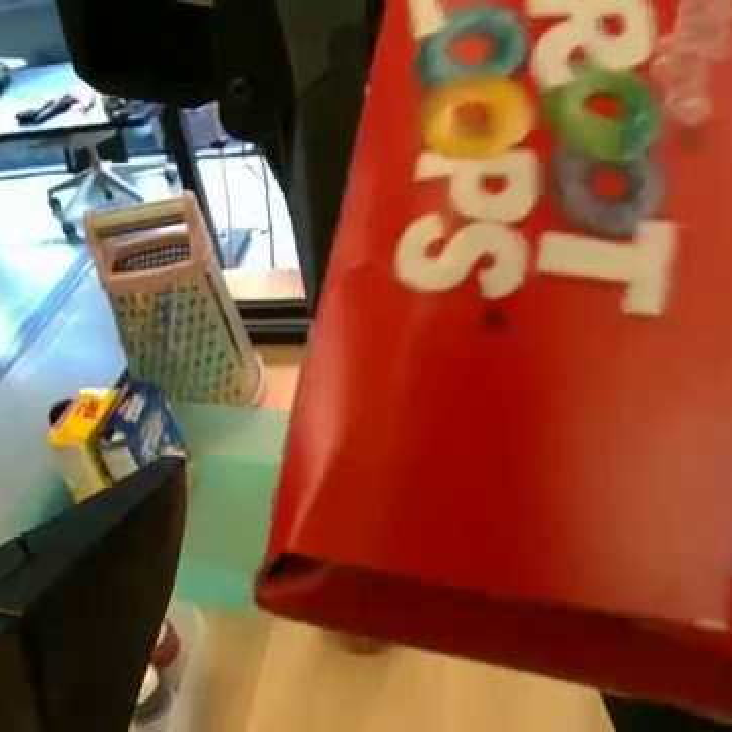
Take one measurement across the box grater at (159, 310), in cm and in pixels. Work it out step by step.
Physical span ≈ 11.9 cm
Opposite edges: (116, 325), (227, 289)
Apparent span = sqrt((227 - 116)^2 + (325 - 289)^2) = 117 px
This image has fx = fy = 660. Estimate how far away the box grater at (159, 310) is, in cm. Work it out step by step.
Distance from the camera = focal length * physical span / apparent span = 660 * 11.9 / 117 = 67.1 cm
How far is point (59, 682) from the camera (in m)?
0.065
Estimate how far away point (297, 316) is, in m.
0.867
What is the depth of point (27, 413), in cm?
220.2
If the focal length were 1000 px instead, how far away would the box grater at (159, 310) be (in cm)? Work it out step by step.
Distance from the camera = focal length * physical span / apparent span = 1000 * 11.9 / 117 = 101.7 cm
